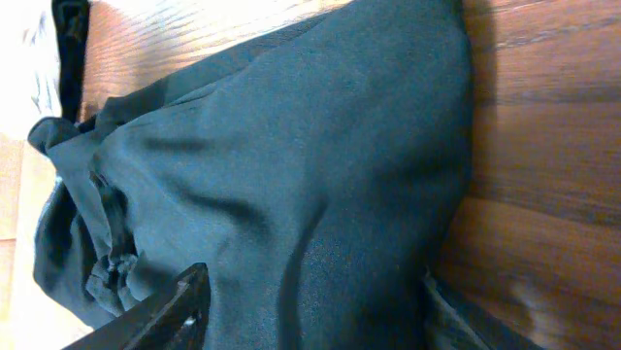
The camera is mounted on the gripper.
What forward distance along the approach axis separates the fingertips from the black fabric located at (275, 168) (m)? Approx. 0.045 m
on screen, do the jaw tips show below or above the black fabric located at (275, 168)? Below
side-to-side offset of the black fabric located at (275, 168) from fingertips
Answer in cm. Left: 1.3 cm
